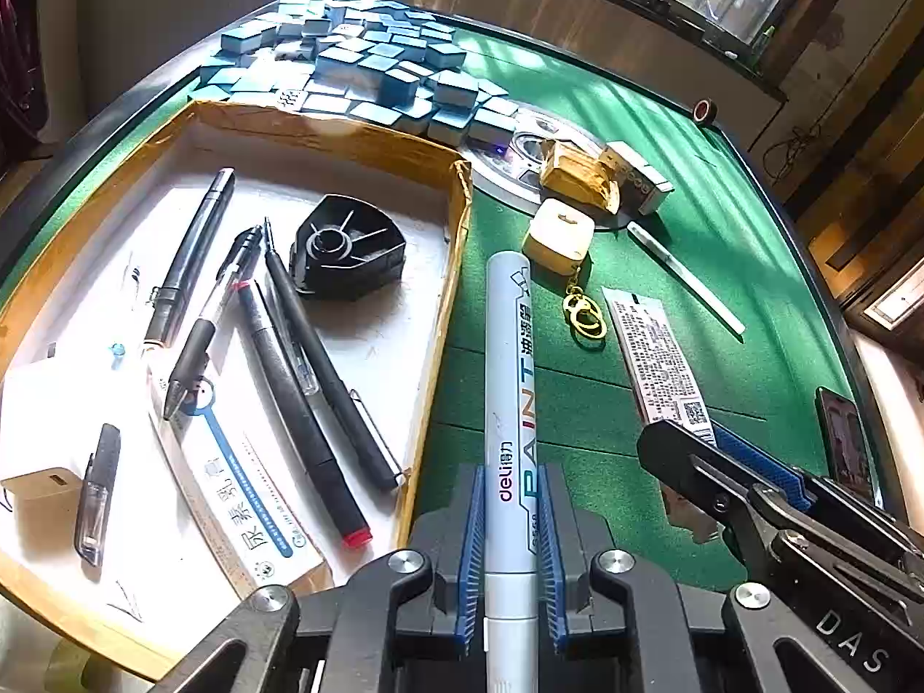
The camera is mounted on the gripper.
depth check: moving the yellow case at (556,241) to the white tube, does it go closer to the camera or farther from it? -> Closer.
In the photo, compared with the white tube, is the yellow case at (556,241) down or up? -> Up.
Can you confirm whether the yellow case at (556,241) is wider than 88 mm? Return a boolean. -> False
